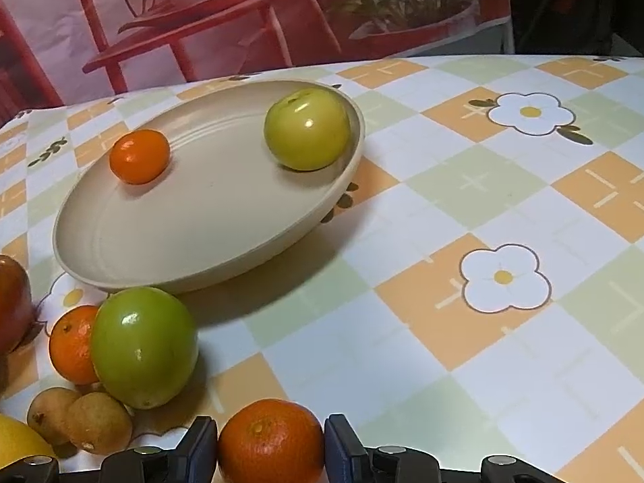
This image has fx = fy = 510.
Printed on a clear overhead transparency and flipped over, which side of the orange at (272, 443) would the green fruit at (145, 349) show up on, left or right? right
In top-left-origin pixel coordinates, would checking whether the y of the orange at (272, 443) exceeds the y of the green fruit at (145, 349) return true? yes
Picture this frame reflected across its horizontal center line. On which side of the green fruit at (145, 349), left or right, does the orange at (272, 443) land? right
